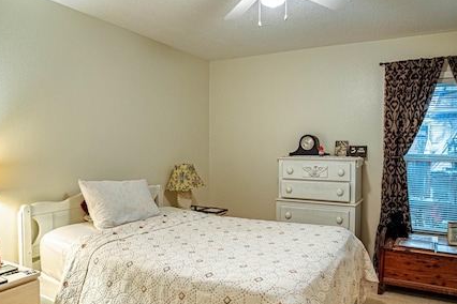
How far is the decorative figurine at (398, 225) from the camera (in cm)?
366.0
